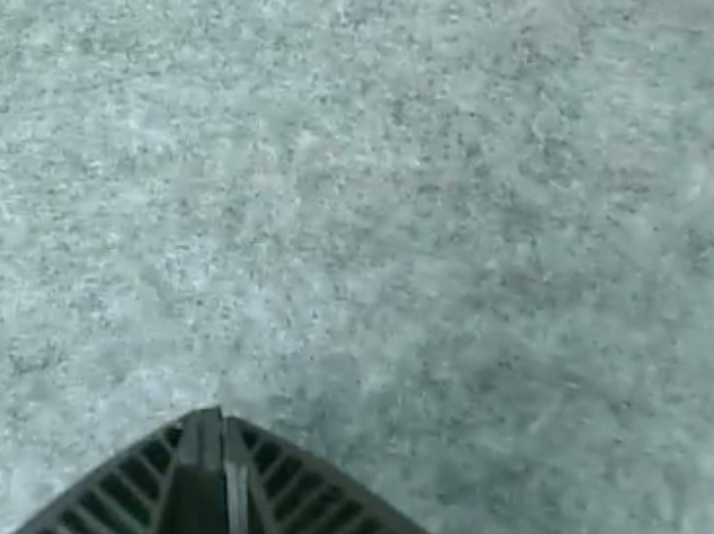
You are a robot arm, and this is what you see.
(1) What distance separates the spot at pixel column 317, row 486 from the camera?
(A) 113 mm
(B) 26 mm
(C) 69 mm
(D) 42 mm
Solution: (A)
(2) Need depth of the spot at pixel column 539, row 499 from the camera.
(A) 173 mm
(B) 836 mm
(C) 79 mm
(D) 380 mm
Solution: (A)
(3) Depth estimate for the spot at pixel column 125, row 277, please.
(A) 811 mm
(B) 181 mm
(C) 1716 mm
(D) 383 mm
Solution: (B)
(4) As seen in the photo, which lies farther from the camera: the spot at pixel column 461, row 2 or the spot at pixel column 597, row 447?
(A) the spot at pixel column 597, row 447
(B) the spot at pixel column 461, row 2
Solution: (B)
